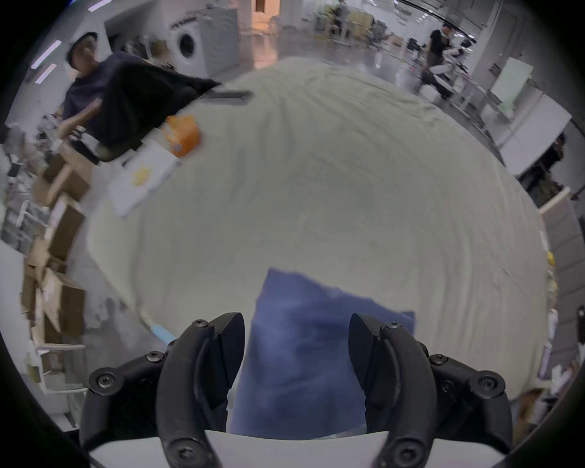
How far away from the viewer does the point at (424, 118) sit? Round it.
48 cm
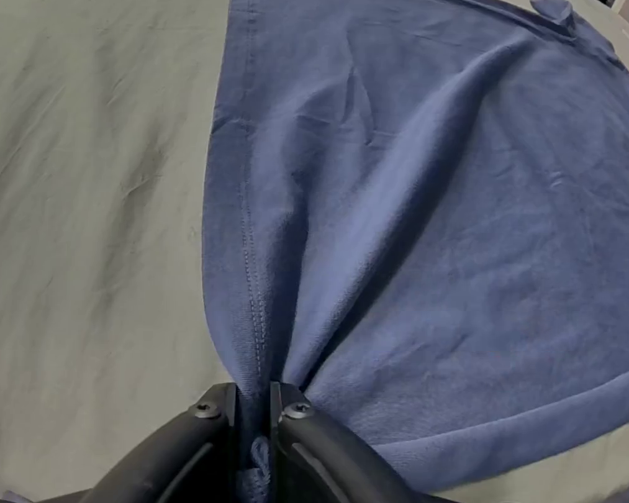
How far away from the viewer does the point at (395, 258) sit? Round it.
17 cm
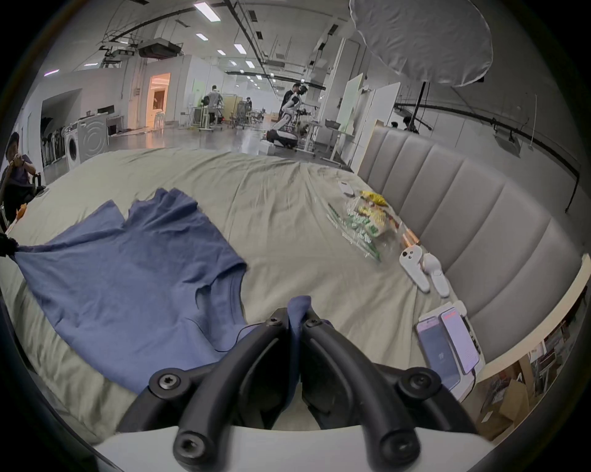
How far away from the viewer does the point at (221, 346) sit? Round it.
18 cm
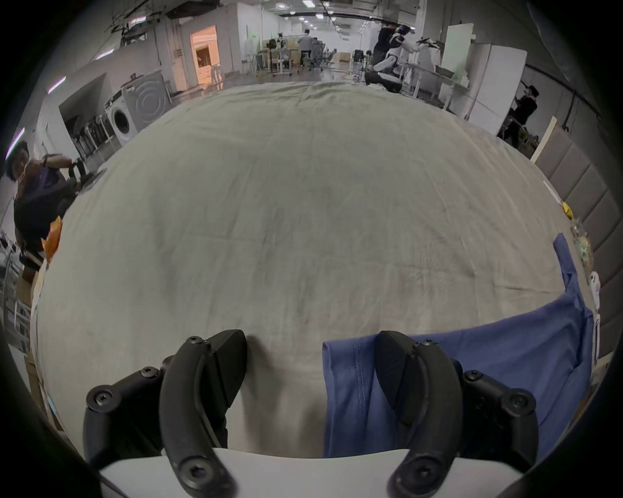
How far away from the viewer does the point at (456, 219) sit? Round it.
16 cm
